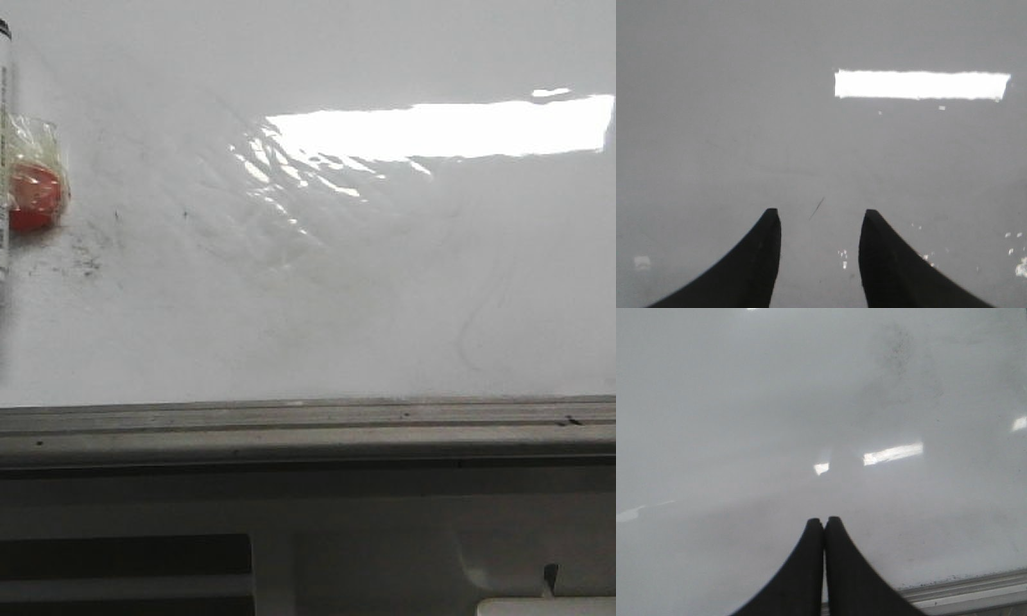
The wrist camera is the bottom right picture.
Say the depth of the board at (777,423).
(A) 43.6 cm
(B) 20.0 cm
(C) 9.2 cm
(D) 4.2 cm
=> B
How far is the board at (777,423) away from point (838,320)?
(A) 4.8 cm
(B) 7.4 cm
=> B
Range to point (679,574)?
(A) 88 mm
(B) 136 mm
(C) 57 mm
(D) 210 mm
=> D
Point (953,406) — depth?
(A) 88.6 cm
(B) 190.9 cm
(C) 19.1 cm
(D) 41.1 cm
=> C
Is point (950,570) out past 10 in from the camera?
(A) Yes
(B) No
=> B
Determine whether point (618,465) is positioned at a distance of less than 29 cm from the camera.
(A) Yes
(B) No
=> A
